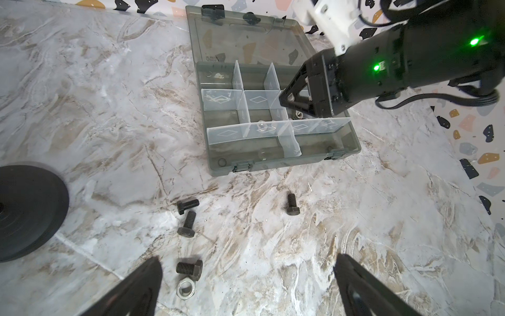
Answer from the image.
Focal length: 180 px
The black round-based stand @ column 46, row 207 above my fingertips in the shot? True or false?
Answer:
True.
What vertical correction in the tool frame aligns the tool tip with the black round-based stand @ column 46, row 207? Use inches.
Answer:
Down by 2.5 in.
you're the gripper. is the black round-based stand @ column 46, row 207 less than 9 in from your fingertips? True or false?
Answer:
False.
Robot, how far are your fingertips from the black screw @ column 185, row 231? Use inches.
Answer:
7.3 in.
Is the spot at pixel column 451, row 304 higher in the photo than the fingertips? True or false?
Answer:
False.
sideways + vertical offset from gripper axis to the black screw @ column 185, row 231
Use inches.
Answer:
Left by 3.6 in; down by 4.2 in.
